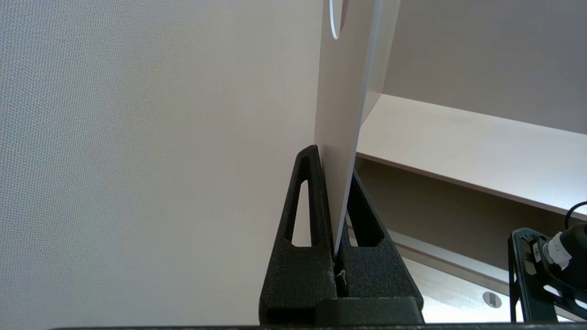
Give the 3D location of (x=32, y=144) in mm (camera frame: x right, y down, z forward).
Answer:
(-158, -16, 180)

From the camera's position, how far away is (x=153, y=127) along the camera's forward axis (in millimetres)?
262

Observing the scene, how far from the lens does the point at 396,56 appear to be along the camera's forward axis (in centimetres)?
103.6

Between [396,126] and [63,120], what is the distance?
918 millimetres

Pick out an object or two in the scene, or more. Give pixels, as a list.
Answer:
- sign (341, 138)

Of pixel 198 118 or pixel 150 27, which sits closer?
pixel 150 27

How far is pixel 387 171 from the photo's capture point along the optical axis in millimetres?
1173

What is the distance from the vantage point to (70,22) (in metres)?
0.180

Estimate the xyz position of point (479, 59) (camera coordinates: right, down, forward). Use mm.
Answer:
(599, -352, 940)

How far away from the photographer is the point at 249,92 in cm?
38.7

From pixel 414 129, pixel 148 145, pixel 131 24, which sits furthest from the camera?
pixel 414 129

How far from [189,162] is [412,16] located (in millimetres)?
944

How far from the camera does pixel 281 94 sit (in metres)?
0.465

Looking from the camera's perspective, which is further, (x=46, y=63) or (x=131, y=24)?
(x=131, y=24)

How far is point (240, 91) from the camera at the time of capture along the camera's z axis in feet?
1.210

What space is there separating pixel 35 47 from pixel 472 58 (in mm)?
1103

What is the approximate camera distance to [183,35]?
0.262 m

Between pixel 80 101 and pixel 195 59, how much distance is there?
115 millimetres
